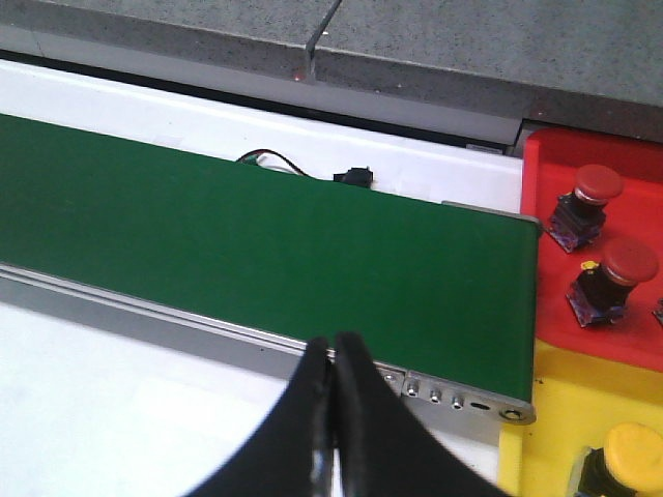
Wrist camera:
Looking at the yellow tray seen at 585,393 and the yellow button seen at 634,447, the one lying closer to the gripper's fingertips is the yellow button.
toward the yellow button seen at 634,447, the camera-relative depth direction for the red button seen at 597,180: closer
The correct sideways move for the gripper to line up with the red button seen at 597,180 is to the right.
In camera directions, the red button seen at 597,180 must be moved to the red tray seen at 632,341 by 1 in right, 5 in down and 0 in back.
